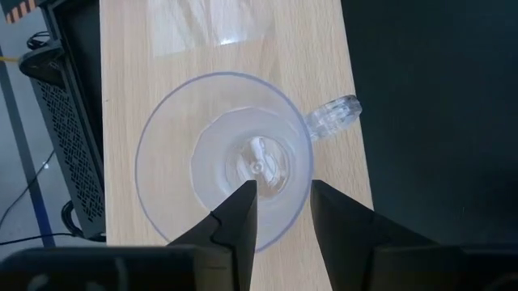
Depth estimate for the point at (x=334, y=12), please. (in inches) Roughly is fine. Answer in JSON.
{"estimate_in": 7}
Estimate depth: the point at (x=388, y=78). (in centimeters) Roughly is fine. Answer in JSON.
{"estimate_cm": 30}
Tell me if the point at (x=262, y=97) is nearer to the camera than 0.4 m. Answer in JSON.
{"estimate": true}
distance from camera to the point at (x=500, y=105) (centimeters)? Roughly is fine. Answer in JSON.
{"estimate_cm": 28}
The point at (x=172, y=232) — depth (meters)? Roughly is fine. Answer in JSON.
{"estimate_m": 0.19}
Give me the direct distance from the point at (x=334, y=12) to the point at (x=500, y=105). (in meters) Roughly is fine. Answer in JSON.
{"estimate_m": 0.23}
